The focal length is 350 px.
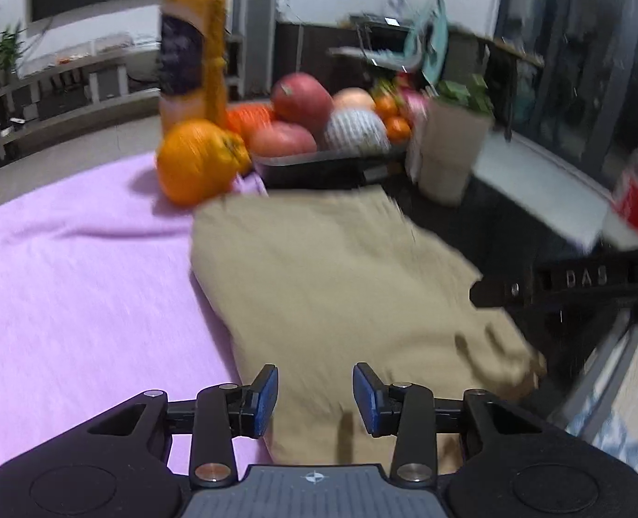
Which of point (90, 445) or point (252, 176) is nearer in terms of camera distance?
point (90, 445)

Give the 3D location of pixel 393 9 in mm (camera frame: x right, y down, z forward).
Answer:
(604, -2050, 2230)

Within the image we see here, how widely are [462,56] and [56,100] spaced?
2.607 meters

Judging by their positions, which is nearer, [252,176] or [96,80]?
[252,176]

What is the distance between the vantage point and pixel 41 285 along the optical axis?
9.63 inches

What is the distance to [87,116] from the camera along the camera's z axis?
179.3 centimetres

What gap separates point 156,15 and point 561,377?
2583 mm

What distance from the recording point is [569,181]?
1.958m

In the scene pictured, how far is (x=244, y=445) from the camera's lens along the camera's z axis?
169 millimetres

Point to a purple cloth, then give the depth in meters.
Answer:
(60, 296), 0.239 meters

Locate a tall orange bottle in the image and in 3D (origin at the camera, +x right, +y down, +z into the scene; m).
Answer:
[194, 51], at (-0.140, -0.241, 0.325)

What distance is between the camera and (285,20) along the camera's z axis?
82.78 inches

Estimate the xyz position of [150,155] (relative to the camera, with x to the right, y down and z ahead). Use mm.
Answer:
(-252, -160, 461)

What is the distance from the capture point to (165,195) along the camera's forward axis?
368 mm

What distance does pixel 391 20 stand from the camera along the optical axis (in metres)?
2.147

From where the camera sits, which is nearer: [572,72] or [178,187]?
[178,187]

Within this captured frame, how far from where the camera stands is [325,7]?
2185 mm

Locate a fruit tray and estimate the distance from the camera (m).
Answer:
(328, 157), 0.421 m

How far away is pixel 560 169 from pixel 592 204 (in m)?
0.518

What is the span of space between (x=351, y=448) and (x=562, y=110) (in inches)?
119.55

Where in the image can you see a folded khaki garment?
(338, 287)
